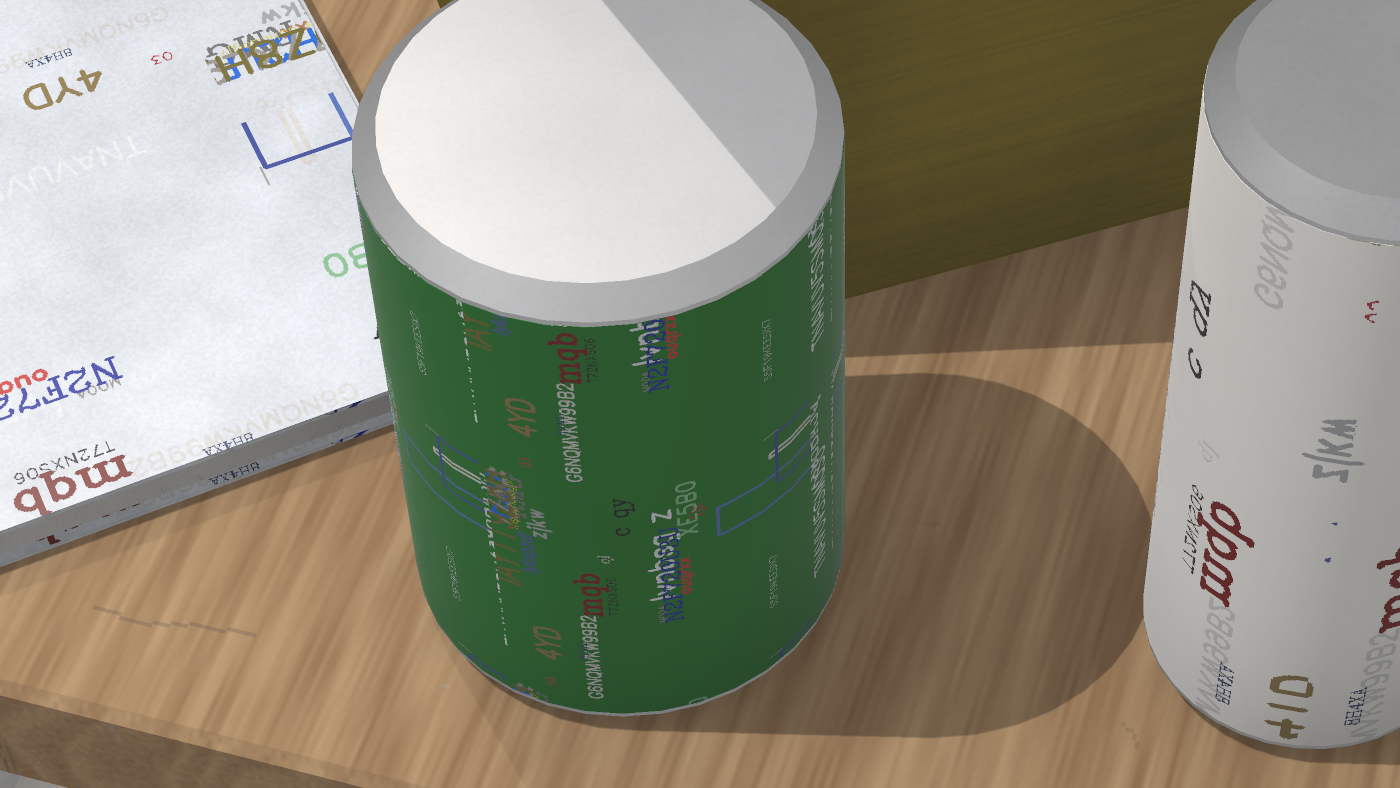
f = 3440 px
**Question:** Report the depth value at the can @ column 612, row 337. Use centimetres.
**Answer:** 49.5 centimetres

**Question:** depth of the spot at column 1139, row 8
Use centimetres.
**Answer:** 59.7 centimetres

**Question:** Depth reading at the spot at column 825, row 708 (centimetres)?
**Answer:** 57.6 centimetres

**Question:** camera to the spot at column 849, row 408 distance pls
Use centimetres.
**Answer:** 61.6 centimetres

